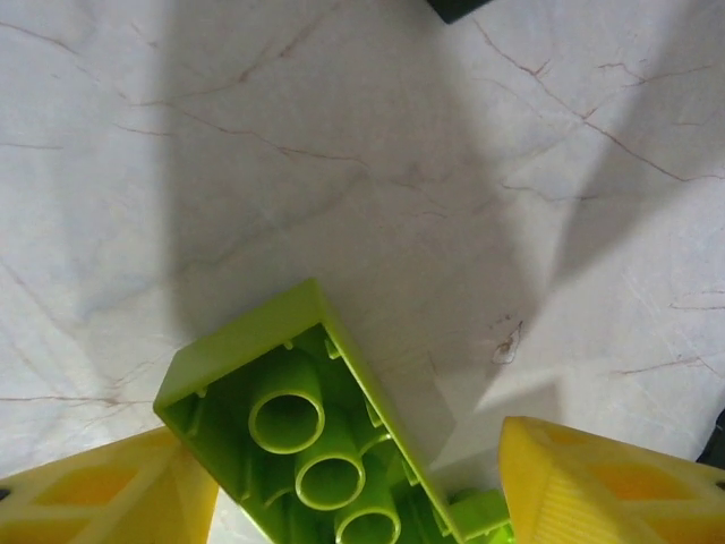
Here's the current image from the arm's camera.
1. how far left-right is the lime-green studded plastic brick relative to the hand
left by 0.6 cm
